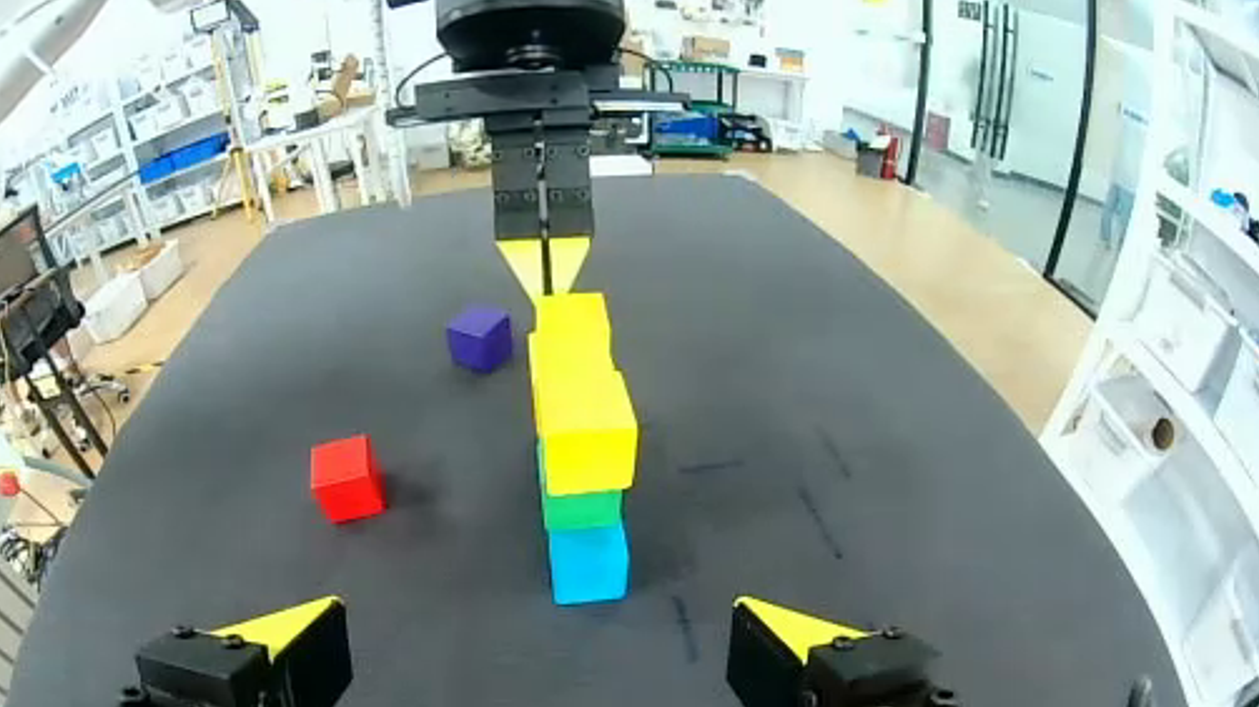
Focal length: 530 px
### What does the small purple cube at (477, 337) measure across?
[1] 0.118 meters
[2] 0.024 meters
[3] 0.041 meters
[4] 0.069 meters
3

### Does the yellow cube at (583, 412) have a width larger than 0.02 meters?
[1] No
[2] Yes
2

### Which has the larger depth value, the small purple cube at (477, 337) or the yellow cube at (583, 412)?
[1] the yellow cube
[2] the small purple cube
2

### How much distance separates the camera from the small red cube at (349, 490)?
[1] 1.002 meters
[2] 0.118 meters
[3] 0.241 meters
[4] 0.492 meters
3

